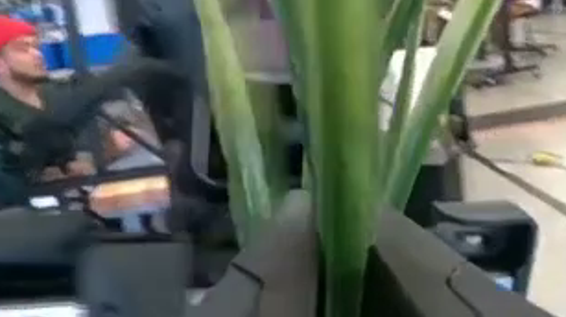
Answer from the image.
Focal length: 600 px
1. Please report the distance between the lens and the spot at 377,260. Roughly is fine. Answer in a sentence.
Measured from the camera, the spot at 377,260 is 8 cm away.
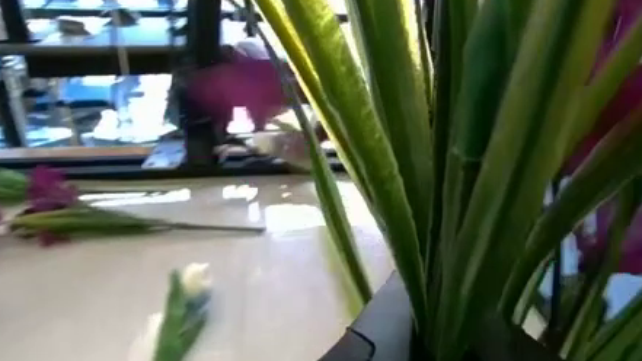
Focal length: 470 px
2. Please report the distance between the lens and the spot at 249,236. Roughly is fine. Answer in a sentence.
Measured from the camera, the spot at 249,236 is 61 cm away.
